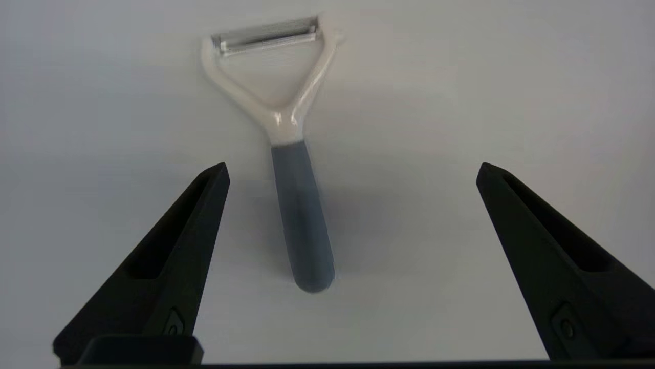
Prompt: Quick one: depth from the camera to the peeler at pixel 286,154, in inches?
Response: 7 inches.

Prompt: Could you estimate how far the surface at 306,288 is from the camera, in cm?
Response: 19 centimeters.

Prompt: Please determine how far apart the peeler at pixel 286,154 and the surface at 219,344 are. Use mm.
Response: 135 millimeters.

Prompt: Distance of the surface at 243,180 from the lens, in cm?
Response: 19 centimeters.

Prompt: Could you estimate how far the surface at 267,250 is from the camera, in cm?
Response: 20 centimeters.

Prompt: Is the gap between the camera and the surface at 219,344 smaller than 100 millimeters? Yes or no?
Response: No.

